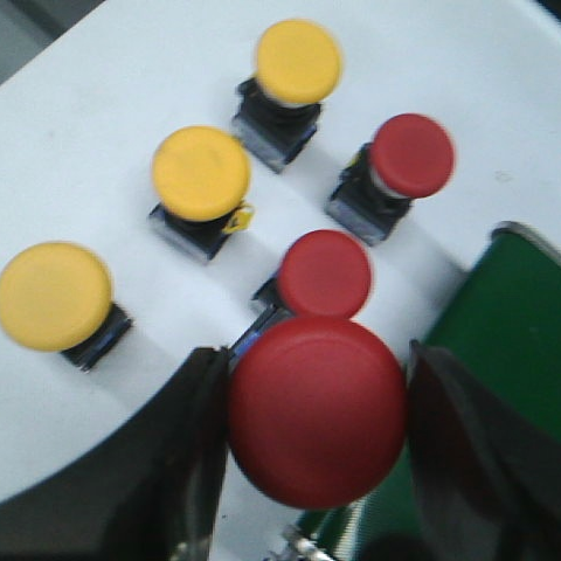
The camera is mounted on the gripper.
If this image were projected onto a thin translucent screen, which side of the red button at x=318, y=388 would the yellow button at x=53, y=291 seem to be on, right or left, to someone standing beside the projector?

Left

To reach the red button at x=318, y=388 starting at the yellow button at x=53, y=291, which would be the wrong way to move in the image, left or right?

Left

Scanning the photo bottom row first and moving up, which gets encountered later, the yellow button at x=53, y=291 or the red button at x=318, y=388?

The yellow button

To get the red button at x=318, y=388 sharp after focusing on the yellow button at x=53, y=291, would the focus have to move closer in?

Yes

